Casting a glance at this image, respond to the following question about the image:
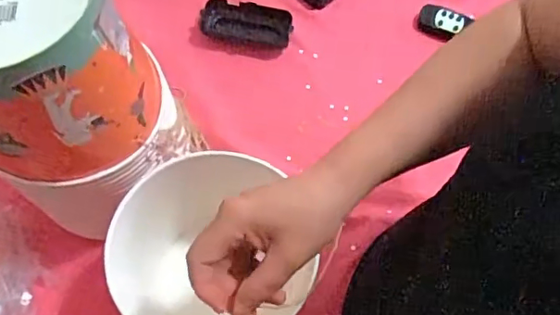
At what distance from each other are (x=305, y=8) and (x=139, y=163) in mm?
334

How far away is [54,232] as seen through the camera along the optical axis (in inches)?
21.10

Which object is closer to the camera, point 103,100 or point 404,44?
point 103,100

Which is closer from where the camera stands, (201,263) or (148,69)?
(201,263)

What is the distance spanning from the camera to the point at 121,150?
0.423 m

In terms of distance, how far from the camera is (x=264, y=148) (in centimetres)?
59.7

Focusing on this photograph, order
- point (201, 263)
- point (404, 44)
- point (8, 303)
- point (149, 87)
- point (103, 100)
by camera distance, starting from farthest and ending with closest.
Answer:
point (404, 44), point (8, 303), point (149, 87), point (103, 100), point (201, 263)

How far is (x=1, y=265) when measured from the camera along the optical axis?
0.492 meters

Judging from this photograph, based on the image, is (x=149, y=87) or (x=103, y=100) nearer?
(x=103, y=100)

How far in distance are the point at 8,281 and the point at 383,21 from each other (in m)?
0.514

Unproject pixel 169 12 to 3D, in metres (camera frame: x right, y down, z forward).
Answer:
(-0.137, -0.180, 0.669)

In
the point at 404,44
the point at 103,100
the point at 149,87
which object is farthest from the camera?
the point at 404,44

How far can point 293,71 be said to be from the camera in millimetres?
639

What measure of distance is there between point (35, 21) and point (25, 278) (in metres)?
0.278

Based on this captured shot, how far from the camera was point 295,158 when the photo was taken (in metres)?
0.594

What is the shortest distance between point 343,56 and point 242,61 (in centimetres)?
12.4

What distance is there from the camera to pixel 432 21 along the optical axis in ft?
2.173

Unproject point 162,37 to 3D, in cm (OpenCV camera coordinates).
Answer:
(-14.1, -14.4, 64.7)

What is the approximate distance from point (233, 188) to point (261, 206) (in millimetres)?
220

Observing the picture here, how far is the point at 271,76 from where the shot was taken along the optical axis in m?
0.636

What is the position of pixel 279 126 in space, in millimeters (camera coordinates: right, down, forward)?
(0, -36, 612)

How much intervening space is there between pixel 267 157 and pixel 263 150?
0.010 metres

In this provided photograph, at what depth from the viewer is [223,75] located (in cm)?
63.4
